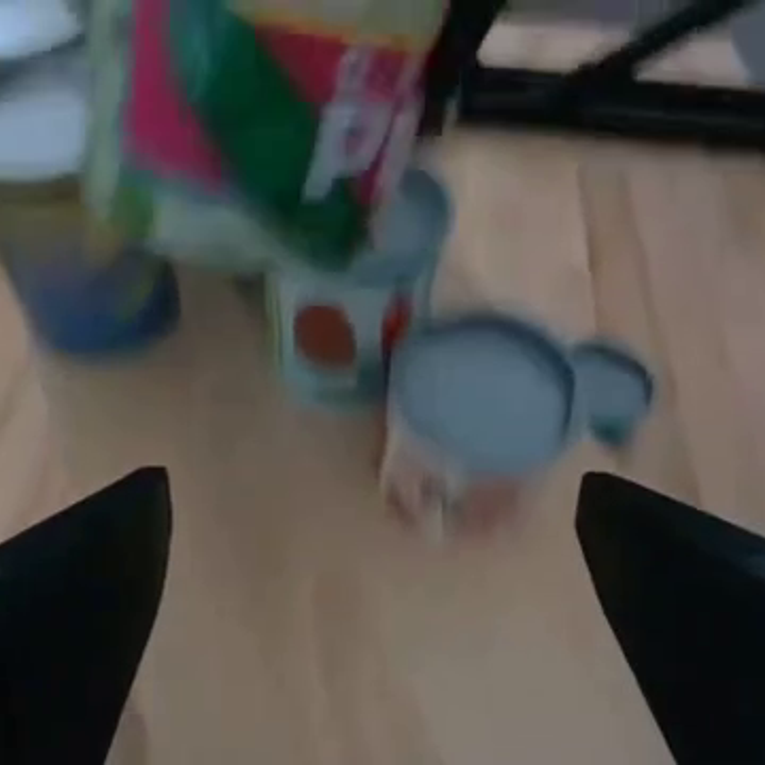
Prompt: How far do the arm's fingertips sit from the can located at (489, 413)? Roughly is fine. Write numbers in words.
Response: One hundred twenty-three millimetres

